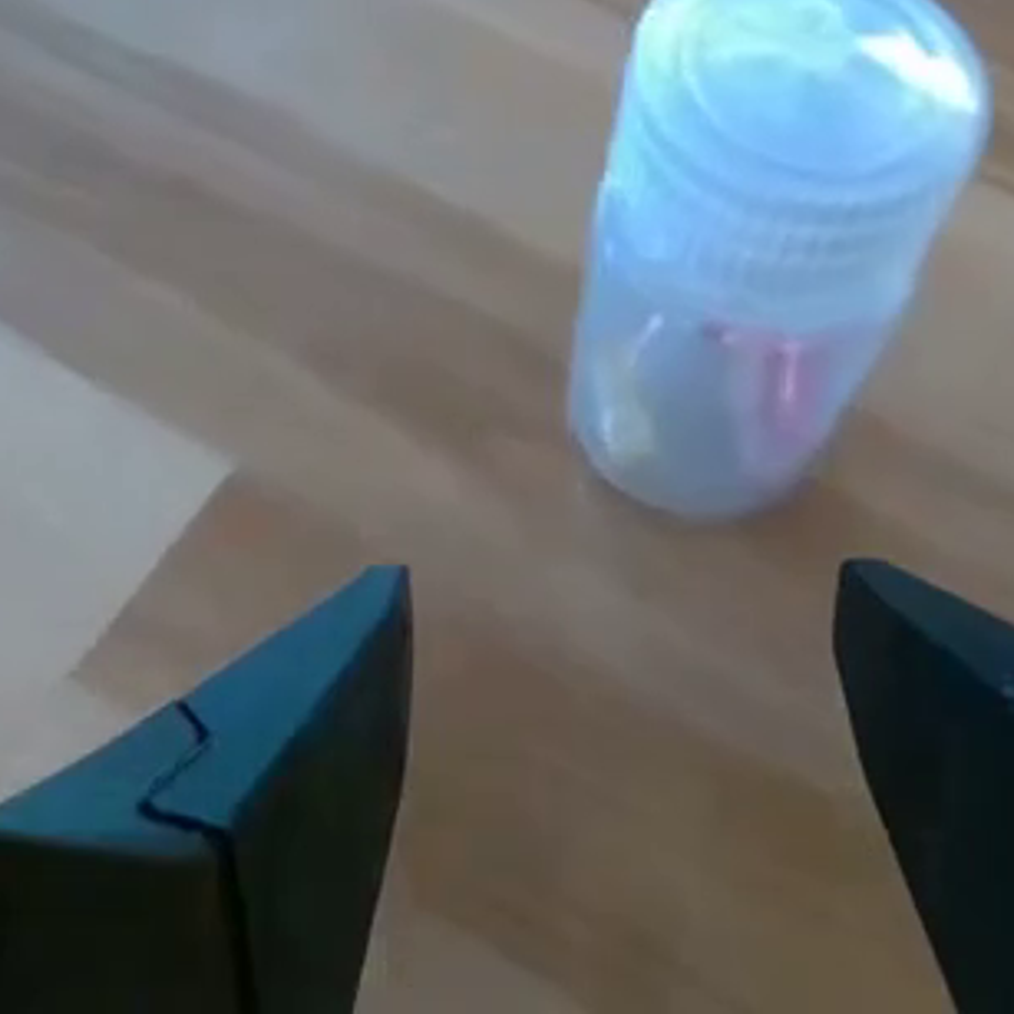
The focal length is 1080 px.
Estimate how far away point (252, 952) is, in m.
0.06
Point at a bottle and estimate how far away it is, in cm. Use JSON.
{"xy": [800, 123], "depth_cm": 9.1}
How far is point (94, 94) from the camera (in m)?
0.17
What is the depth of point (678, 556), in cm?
13.9
